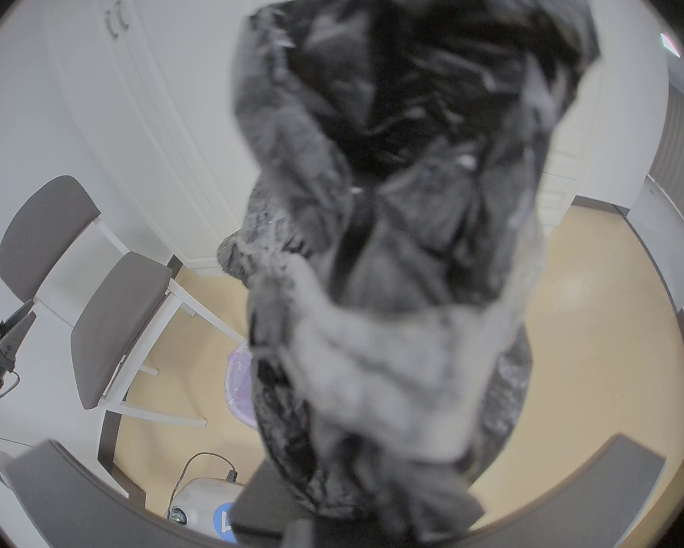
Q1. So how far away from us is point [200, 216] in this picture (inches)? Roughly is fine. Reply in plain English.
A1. Point [200, 216] is at a depth of 25 inches.

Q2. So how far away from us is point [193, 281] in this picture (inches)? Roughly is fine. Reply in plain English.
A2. Point [193, 281] is at a depth of 39 inches.

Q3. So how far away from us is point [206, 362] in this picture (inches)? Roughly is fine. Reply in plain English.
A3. Point [206, 362] is at a depth of 28 inches.

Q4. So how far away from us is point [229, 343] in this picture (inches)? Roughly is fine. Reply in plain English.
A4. Point [229, 343] is at a depth of 30 inches.

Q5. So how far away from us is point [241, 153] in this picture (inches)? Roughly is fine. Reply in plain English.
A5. Point [241, 153] is at a depth of 18 inches.

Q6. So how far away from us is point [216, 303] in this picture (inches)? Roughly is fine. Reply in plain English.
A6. Point [216, 303] is at a depth of 34 inches.

